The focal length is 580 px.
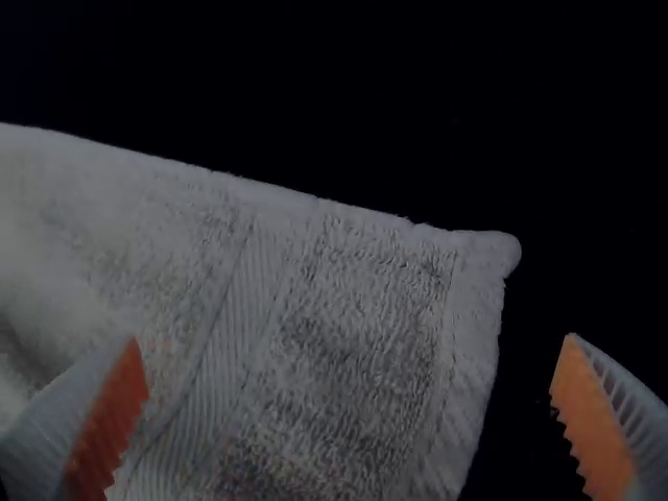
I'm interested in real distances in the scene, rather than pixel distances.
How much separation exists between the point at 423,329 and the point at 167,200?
0.100 m

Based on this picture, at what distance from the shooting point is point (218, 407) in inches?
6.18

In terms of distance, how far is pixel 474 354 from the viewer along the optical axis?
0.454 feet

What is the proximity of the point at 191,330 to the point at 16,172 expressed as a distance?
13.1cm

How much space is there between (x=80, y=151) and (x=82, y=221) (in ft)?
0.110

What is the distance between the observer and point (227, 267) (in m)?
0.172

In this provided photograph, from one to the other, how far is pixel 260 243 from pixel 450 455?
0.082 meters

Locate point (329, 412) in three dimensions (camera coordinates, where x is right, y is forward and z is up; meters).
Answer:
(-0.003, 0.147, -0.040)

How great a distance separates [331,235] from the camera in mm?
163

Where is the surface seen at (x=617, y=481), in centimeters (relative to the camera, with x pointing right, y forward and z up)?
(5.2, 9.0, -4.2)

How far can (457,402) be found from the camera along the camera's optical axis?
13.6cm

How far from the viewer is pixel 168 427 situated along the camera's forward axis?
0.158 meters

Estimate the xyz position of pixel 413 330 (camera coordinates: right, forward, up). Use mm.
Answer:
(18, 147, -18)

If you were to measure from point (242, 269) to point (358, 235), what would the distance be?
0.037m

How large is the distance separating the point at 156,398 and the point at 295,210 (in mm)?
71

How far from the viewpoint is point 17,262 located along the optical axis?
0.673 ft

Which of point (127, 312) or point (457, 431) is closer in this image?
point (457, 431)

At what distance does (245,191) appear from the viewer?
0.179m

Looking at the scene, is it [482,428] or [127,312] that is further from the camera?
[127,312]

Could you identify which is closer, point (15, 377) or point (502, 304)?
point (502, 304)

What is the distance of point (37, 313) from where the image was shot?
0.628ft
